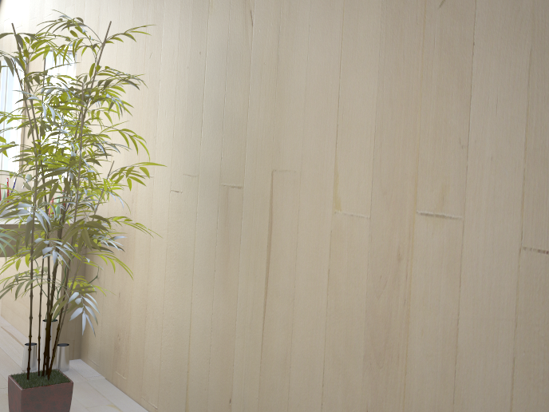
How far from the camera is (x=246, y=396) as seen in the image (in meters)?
2.72

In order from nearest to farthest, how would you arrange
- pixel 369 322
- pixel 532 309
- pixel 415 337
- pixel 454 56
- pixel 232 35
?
pixel 532 309 < pixel 454 56 < pixel 415 337 < pixel 369 322 < pixel 232 35

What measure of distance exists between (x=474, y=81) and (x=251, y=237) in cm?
116

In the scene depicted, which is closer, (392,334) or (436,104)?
(436,104)

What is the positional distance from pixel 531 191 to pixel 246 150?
4.25 feet

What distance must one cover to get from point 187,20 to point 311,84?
1.00m

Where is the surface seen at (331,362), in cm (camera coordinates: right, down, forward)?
(18, 50, 230)

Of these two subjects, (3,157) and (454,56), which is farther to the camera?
(3,157)

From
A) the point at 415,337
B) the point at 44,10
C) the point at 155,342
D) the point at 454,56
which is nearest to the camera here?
the point at 454,56

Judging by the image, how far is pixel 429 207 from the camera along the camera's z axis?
6.37 ft

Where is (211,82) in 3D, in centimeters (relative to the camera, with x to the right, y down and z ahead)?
(-26, -52, 296)

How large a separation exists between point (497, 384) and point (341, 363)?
61 centimetres

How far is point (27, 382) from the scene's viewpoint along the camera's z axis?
9.60 feet

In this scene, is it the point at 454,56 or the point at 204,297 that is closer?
the point at 454,56

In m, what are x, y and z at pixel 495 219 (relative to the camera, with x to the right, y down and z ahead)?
(0.56, 0.03, 1.76)

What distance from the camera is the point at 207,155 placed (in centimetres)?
299

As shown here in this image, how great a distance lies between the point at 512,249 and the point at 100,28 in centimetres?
302

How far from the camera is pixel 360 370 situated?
218 cm

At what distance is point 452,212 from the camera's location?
1.87 m

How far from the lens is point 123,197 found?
3.71 m

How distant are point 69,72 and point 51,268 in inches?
48.1

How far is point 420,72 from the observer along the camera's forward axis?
1.97 metres

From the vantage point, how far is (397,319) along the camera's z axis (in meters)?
2.05
